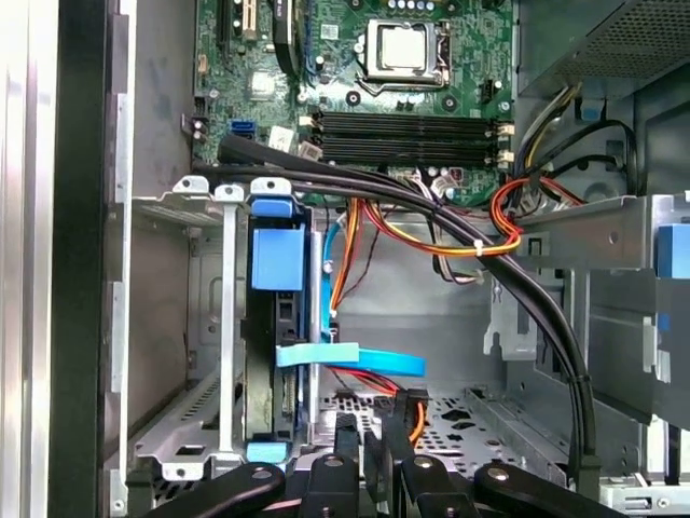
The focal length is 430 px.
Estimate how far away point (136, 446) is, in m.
0.189
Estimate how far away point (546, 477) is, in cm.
20.9
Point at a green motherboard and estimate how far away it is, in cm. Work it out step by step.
Pixel: (243, 85)
Opposite edges: (195, 81), (509, 81)
Span in pixels = 509 − 195 = 314 px
True span ≈ 24.3 cm
Distance from the camera = focal length × true span ÷ span in pixels = 430 × 24.3 ÷ 314 = 33.3 cm
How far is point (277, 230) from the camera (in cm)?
18.4
